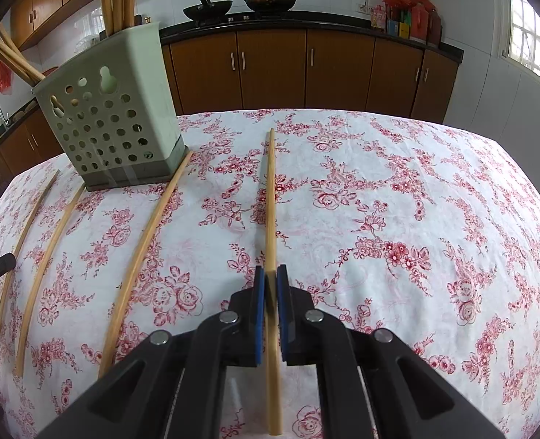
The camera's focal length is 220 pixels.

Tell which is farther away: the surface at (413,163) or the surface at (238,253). surface at (413,163)
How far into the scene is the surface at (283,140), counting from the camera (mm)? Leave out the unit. 227
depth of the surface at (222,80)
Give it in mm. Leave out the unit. 1064
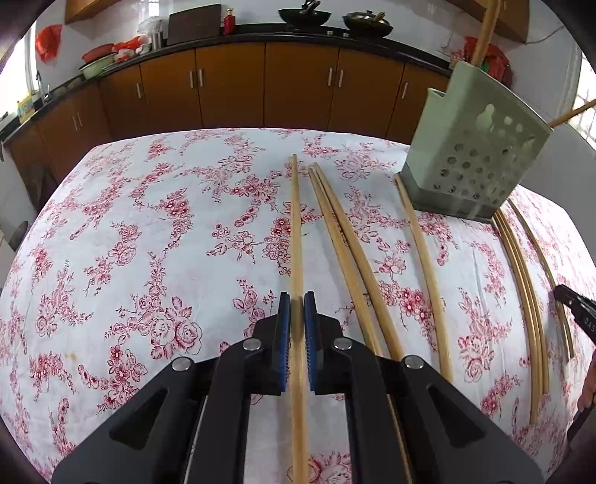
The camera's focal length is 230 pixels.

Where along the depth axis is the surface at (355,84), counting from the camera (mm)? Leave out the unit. 995
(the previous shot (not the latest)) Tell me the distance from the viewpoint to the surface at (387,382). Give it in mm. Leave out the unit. 47
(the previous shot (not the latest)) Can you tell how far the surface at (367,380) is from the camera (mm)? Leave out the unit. 59
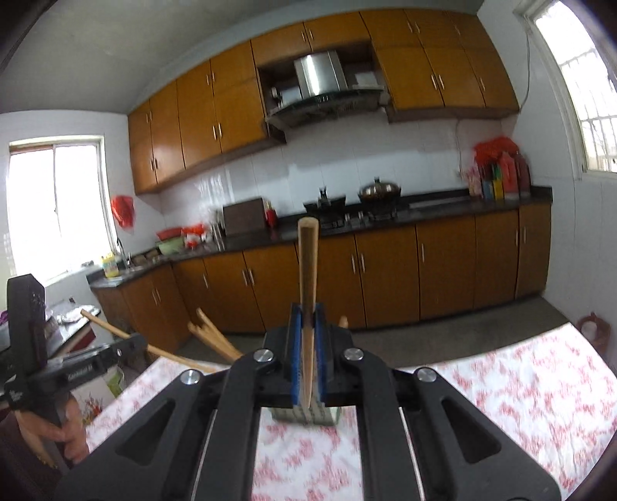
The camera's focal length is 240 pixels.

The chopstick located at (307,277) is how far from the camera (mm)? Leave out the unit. 101
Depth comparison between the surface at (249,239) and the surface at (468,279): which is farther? surface at (249,239)
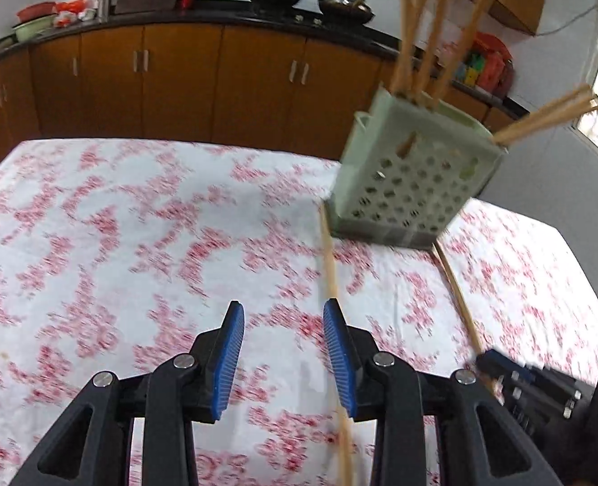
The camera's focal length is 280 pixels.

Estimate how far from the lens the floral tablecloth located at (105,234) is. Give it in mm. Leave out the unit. 192
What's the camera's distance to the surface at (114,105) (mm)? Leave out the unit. 1051
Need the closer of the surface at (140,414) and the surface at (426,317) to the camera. surface at (140,414)
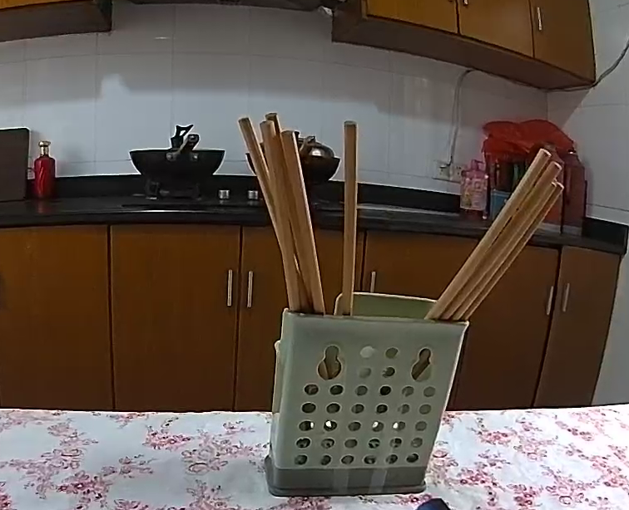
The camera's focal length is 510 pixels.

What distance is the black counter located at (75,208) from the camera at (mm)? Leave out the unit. 1407
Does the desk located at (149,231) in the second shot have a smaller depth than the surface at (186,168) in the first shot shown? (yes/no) yes
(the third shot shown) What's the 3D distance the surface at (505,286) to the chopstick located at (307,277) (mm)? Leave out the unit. 1788
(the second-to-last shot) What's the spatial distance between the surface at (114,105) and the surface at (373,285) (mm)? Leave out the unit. 1481
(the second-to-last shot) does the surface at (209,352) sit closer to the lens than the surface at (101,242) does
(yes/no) yes
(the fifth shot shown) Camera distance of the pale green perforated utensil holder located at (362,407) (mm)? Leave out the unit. 348
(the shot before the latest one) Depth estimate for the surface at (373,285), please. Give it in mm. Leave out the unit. 231
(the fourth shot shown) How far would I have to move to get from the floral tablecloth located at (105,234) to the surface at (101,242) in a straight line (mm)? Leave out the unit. 10
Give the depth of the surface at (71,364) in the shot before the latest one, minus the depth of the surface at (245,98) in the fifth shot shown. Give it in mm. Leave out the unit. -1829
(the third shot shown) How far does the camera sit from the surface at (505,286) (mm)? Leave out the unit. 1209
